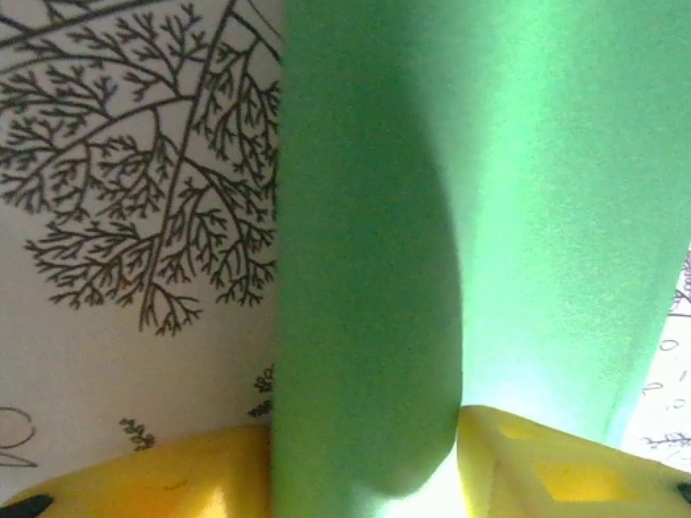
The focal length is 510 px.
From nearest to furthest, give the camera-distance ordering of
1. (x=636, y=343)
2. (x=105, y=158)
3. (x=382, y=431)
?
(x=105, y=158)
(x=382, y=431)
(x=636, y=343)

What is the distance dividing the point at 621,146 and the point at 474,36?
1.47 inches

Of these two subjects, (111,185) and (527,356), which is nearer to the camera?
(111,185)

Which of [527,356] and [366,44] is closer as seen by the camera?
[366,44]

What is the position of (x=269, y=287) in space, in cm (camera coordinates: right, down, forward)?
(-1.2, 0.4, 7.8)

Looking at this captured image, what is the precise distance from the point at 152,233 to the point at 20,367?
2.6 centimetres

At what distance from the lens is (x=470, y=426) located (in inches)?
3.30

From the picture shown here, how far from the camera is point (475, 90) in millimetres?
74

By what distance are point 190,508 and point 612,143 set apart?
86 mm

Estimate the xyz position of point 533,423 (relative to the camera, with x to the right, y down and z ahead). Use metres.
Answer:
(0.030, 0.026, 0.082)

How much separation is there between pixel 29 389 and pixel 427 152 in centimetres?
6.6

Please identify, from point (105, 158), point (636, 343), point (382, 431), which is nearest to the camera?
point (105, 158)

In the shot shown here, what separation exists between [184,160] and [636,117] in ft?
0.25

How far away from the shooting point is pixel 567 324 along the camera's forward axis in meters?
0.10

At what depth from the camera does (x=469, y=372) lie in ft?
0.32

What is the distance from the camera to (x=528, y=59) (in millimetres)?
75

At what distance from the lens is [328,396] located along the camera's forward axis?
0.08 m

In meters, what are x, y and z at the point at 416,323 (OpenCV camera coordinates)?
(0.012, 0.011, 0.085)

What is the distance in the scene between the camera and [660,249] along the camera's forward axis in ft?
0.34

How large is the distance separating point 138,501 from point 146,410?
0.01 metres

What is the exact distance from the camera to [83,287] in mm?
69

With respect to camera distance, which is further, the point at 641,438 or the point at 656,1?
the point at 641,438

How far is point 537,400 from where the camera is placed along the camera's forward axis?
108 mm
